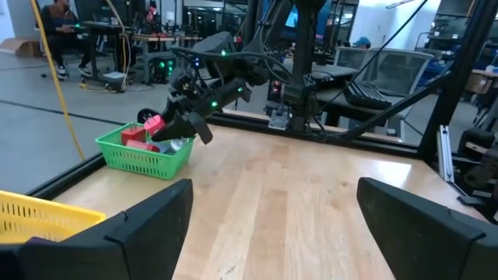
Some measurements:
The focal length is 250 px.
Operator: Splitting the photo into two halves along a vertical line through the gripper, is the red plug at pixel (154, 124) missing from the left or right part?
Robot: right
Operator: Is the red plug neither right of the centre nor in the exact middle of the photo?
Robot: yes
